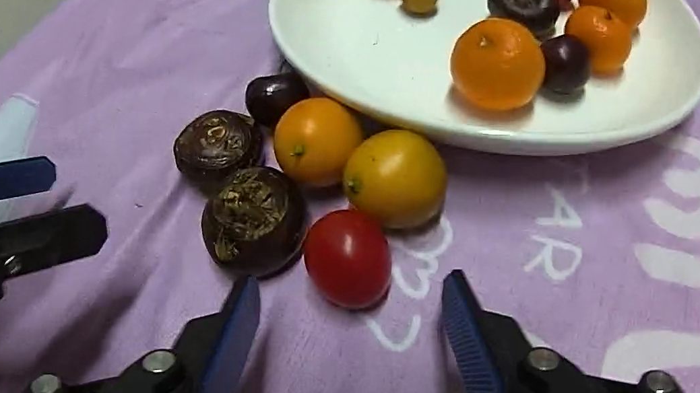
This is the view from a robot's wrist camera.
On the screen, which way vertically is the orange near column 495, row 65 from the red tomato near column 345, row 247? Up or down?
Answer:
up
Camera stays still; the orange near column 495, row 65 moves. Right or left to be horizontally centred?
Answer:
left
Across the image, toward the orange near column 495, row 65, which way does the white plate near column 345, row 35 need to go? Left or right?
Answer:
right
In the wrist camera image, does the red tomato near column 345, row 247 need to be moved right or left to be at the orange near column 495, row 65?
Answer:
right
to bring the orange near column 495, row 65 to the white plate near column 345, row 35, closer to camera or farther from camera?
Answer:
farther
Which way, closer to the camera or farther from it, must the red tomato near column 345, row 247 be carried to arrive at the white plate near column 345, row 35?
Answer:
farther
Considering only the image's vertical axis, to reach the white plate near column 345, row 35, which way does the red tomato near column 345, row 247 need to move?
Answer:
up
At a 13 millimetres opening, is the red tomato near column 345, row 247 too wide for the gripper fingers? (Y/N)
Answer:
Y
